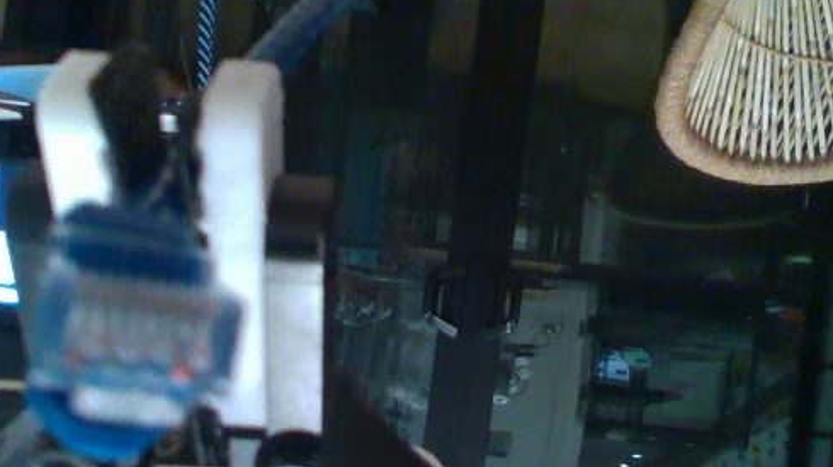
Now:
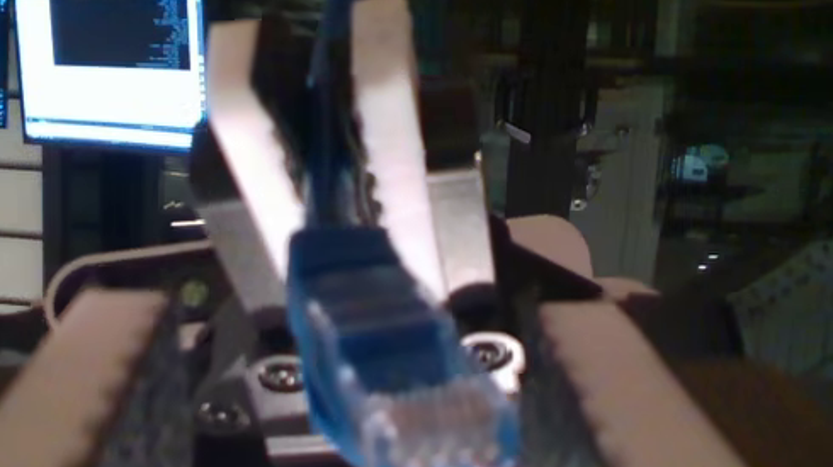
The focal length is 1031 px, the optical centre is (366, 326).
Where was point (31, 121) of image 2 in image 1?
out of view
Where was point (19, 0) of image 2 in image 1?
out of view
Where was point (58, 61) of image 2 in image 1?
out of view
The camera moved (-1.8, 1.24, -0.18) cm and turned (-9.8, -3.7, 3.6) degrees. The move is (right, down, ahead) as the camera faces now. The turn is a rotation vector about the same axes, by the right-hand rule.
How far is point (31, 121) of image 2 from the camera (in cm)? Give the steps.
Same point in image 1: out of view, so can't triangulate
Depth by eye ≈ 221.3 cm
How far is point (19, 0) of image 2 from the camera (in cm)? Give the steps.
Same point in image 1: out of view, so can't triangulate
Depth by eye ≈ 217.0 cm
